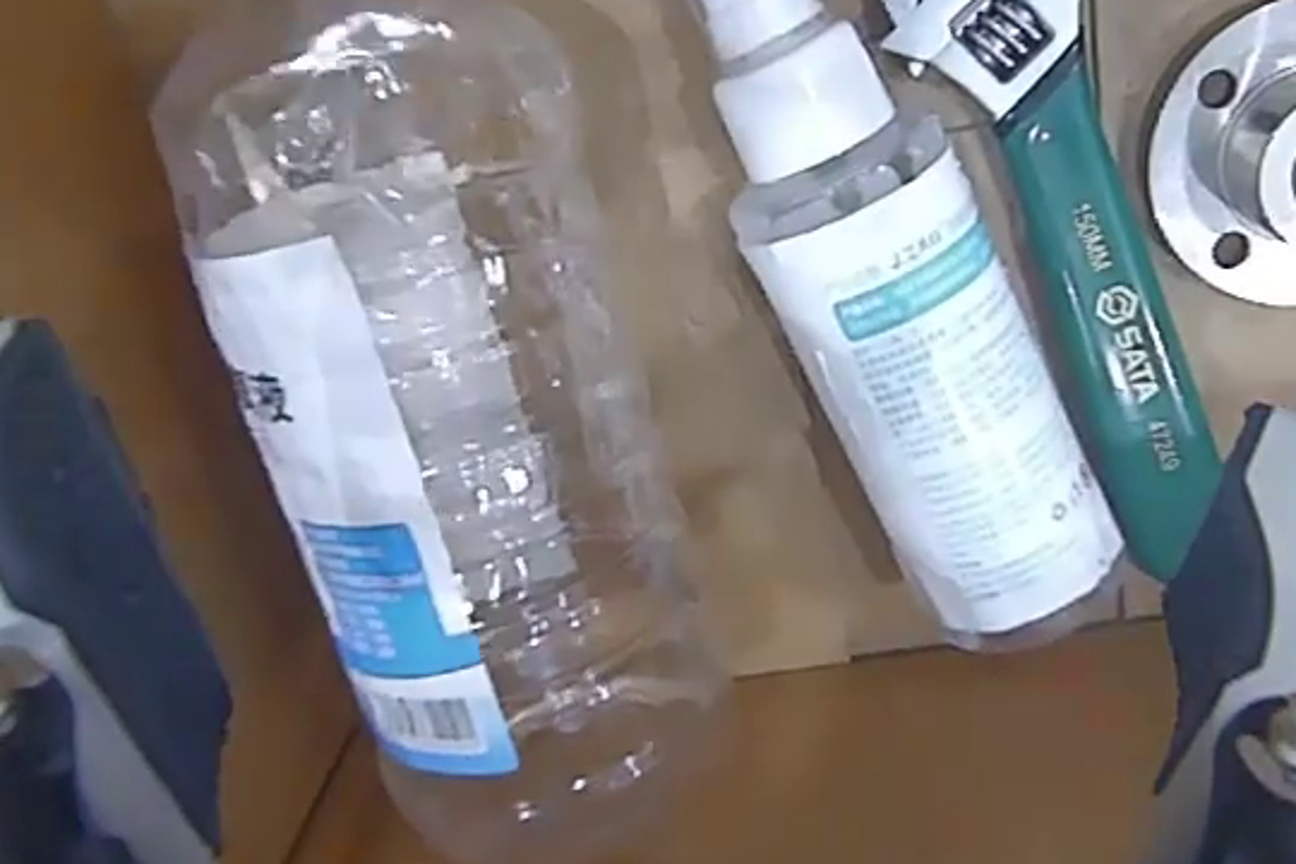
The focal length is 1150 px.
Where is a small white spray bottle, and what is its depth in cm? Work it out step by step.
Pixel: (865, 238)
Endpoints: (781, 323), (983, 222)
Size in the image = sqrt((983 - 781)^2 + (323 - 222)^2) = 226 px
Real size ≈ 3.6 cm
Distance from the camera = focal length * real size / size in the image = 1150 * 3.6 / 226 = 18.3 cm
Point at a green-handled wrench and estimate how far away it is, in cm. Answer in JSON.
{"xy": [992, 18], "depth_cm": 19.6}
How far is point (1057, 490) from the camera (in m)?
0.197
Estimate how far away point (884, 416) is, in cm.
19.2
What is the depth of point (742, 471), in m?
0.240
